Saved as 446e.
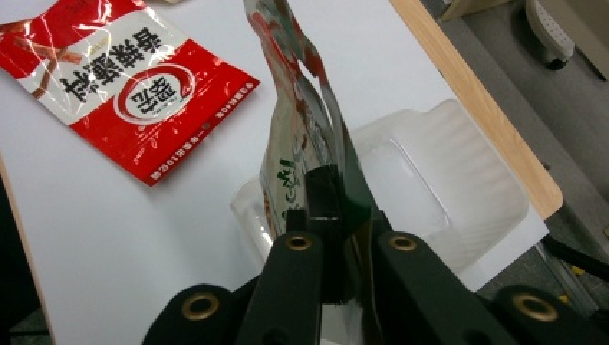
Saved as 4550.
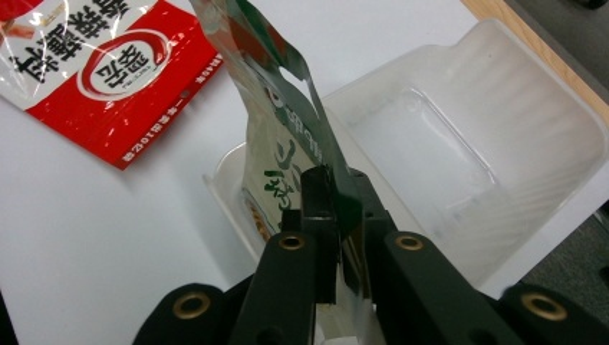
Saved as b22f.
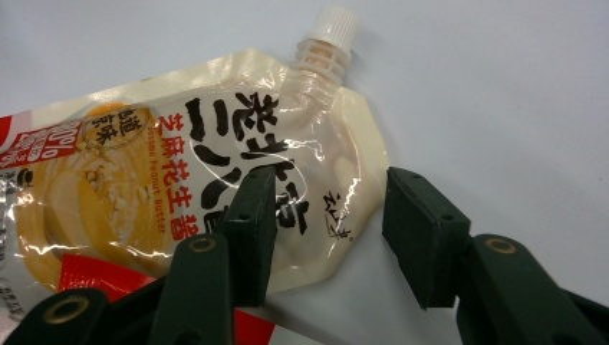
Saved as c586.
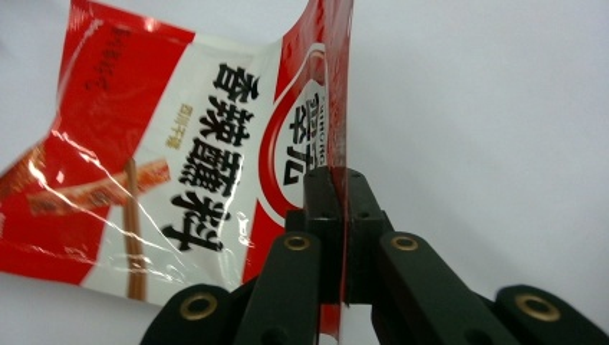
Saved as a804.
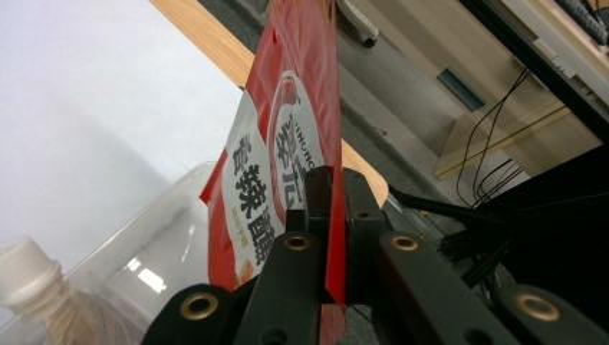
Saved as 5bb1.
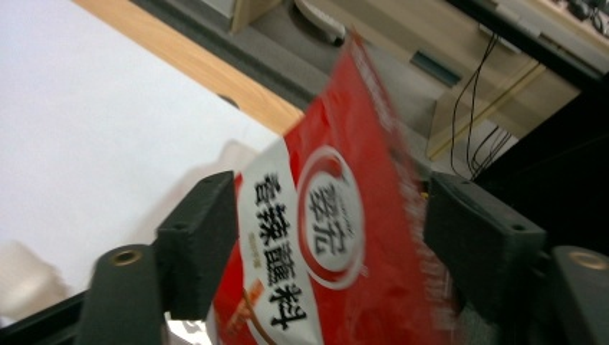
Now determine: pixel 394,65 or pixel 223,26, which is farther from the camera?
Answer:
Pixel 394,65.
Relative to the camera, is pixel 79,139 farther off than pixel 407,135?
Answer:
Nope.
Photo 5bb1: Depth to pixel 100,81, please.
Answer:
35.2 cm.
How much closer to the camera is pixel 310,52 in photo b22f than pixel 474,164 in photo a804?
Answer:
126.7 cm.
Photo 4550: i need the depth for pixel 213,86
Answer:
27.5 cm.
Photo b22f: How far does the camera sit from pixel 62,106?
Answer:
12.7 cm.
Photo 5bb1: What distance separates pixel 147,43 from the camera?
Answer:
44.0 cm.
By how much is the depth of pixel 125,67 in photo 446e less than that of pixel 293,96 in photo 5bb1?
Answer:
111.3 cm.
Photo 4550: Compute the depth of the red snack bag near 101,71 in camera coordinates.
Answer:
26.4 cm.
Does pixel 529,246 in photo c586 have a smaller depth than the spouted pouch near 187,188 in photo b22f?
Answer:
Nope.
